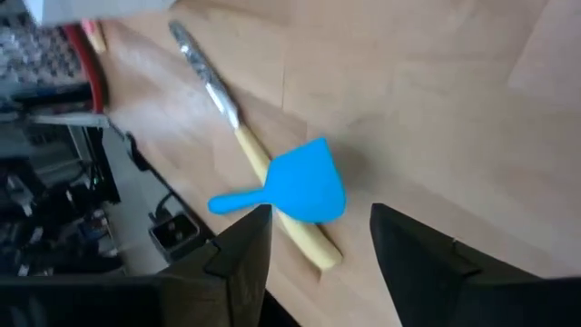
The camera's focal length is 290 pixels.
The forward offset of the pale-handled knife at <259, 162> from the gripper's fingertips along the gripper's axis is 8.6 centimeters.
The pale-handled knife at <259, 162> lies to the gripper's left.
